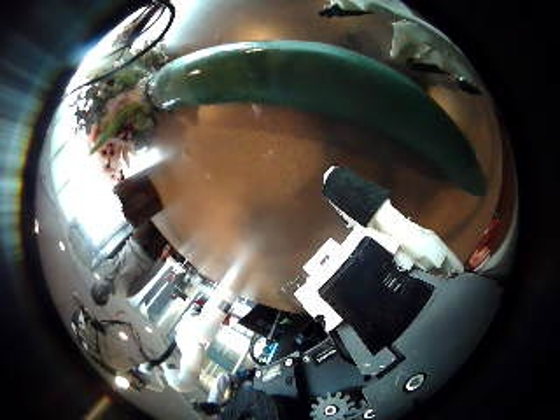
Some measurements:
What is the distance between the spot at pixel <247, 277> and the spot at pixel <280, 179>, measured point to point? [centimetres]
My estimate is 24.0cm.
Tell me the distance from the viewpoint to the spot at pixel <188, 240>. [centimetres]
Maybe 29.3cm.
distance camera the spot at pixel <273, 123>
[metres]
Estimated at 0.078m.
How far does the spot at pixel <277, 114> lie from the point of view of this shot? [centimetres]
It's about 7.4cm away.
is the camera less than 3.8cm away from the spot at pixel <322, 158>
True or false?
false
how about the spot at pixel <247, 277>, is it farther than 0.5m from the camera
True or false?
false
